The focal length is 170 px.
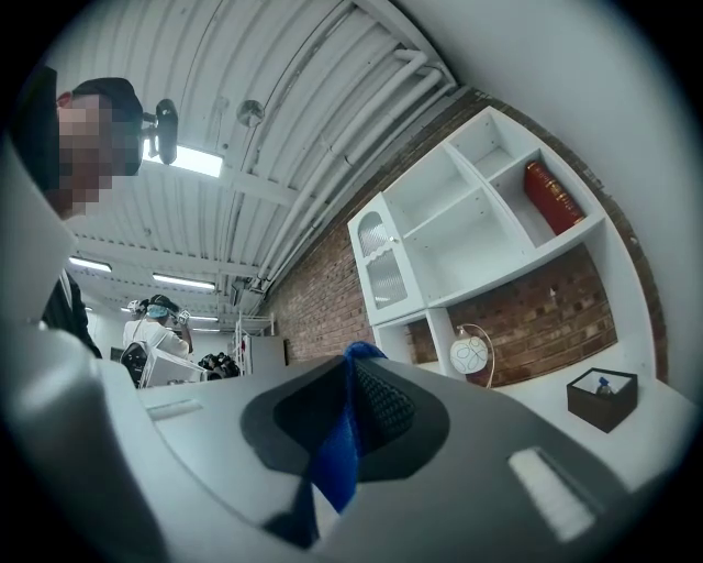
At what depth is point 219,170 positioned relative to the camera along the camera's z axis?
0.99 metres

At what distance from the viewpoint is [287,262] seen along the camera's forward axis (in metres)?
2.33

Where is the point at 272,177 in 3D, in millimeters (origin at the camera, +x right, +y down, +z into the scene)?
(-849, -1098, 1561)

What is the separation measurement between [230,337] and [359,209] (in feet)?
17.04

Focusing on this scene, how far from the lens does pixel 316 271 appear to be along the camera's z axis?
1.95 metres

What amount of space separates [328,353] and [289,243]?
1.40m

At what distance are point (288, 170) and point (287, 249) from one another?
966 millimetres

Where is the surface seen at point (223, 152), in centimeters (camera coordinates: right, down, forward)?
(-120.4, -119.1, 111.5)

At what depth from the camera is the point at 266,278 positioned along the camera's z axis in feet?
8.98

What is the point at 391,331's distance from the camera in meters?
0.83

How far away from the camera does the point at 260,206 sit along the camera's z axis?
184.5 centimetres

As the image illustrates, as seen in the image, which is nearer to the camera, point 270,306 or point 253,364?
point 253,364

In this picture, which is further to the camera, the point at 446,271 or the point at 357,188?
the point at 357,188

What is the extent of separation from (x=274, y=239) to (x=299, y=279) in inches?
31.10

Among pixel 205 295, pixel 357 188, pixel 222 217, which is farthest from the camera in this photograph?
pixel 205 295

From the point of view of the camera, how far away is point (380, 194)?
2.792 ft

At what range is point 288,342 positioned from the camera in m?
2.34

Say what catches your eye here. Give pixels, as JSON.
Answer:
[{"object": "person wearing headgear", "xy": [155, 320]}]
